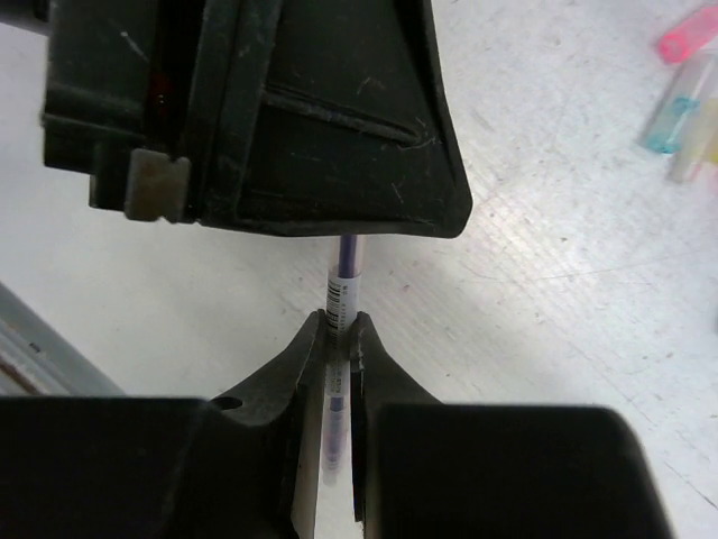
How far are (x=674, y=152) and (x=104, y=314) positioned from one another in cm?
26.8

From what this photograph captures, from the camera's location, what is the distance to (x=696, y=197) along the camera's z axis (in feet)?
0.60

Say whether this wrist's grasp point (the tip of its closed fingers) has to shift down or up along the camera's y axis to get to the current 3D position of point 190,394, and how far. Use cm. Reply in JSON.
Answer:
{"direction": "down", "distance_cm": 4.2}

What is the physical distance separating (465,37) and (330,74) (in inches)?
4.88

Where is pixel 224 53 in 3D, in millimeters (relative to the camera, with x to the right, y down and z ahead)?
(-20, -33, 64)

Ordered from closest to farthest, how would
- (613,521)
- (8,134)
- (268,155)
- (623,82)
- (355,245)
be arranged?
1. (613,521)
2. (268,155)
3. (355,245)
4. (623,82)
5. (8,134)

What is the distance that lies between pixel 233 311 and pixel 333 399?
72mm

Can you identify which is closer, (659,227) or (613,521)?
(613,521)

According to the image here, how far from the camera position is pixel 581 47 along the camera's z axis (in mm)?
181

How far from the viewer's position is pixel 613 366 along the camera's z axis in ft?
0.65

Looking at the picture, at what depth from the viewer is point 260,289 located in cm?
20.5

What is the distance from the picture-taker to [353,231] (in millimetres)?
107

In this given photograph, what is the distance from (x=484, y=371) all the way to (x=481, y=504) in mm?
180

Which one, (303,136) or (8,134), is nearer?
(303,136)

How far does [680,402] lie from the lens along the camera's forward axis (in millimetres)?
196

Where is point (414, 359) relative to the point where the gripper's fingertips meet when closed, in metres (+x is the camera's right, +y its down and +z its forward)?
(0.032, 0.022, 0.054)

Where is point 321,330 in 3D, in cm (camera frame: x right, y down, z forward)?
(-1.2, 1.7, 13.5)

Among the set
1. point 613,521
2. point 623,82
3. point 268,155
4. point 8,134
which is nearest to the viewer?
point 613,521

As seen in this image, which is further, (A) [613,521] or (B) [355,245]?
(B) [355,245]

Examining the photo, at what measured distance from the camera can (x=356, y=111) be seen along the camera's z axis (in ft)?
0.31

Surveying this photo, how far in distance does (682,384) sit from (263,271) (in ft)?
0.65

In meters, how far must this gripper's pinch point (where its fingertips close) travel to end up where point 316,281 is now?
0.06

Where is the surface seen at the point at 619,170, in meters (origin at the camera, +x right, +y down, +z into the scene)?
(0.111, -0.045, 0.186)

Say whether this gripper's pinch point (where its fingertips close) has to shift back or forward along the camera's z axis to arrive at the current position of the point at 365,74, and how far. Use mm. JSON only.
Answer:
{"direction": "back", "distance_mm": 57}

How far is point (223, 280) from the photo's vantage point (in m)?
0.21

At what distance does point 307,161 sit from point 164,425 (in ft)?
0.22

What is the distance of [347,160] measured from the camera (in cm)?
9.9
